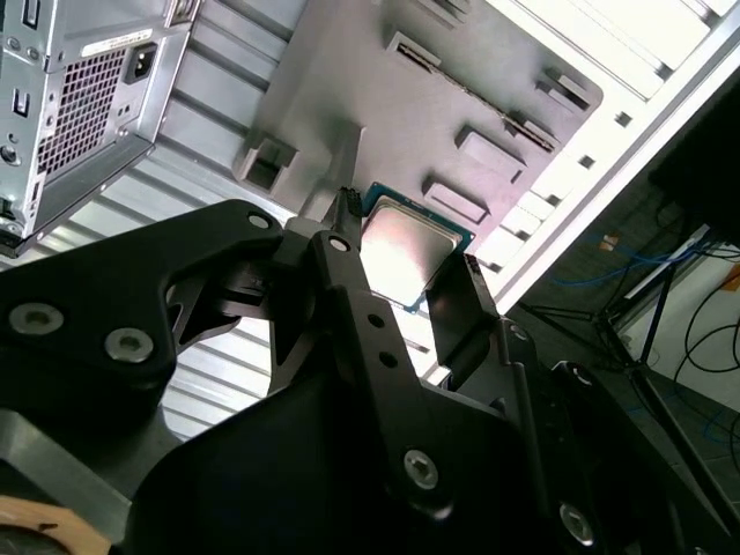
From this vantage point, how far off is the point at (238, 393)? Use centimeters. Approximately 53 cm.
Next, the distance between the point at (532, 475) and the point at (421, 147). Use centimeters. Looks like 32 cm.
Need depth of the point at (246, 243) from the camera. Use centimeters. The depth is 10 cm.
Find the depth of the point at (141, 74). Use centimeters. About 31 cm.
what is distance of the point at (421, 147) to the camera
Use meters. Maybe 0.36 m.
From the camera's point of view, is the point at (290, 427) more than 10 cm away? no
